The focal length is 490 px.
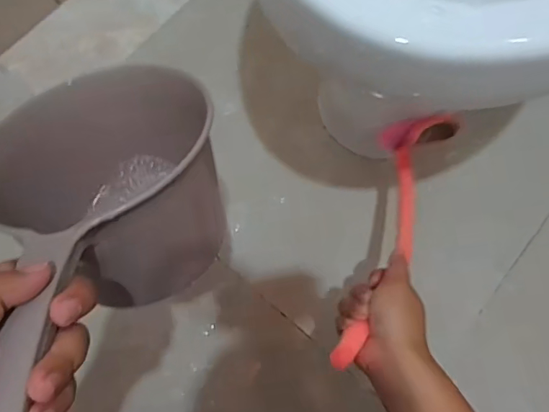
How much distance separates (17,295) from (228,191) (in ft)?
1.487

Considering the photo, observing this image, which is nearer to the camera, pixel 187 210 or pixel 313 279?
pixel 187 210

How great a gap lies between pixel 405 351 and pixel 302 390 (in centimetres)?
25.6

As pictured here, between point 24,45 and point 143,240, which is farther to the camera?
point 24,45

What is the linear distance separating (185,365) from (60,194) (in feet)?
1.051

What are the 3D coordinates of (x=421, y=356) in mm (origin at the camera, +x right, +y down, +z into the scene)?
(115, 117, 382)

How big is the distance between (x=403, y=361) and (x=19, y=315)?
10.83 inches

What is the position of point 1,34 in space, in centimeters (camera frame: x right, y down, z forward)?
(-38.4, -24.0, 68.9)

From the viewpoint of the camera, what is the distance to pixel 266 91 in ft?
2.249

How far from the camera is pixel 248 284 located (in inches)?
24.44

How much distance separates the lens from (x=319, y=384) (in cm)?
60.0

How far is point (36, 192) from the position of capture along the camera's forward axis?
33.7 centimetres

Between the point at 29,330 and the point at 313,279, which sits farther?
the point at 313,279

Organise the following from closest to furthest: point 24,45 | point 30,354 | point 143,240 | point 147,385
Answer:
point 30,354 → point 143,240 → point 147,385 → point 24,45

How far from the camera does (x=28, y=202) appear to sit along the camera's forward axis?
0.331m

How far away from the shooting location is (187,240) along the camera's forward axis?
0.338m

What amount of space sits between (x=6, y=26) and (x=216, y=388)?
22.42 inches

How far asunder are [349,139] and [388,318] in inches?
12.38

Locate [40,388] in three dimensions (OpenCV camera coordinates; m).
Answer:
(-0.093, 0.072, 0.195)

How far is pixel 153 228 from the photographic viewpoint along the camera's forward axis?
32.2cm

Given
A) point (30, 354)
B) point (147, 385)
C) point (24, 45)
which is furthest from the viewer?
point (24, 45)

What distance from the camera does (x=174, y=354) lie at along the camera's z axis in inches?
23.68

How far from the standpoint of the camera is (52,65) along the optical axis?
71.6 cm
